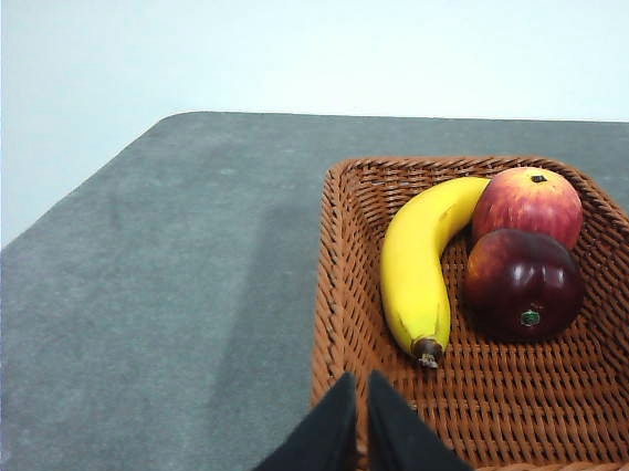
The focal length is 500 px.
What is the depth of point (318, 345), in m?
0.217
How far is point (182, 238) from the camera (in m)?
0.408
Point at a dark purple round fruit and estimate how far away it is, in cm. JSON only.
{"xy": [522, 282], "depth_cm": 26.8}
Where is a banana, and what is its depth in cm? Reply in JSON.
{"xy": [415, 267], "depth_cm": 29.0}
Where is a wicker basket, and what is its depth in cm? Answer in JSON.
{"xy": [333, 333], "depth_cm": 22.2}
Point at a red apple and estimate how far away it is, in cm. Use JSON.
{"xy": [531, 203], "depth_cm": 31.5}
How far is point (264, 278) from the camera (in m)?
0.363
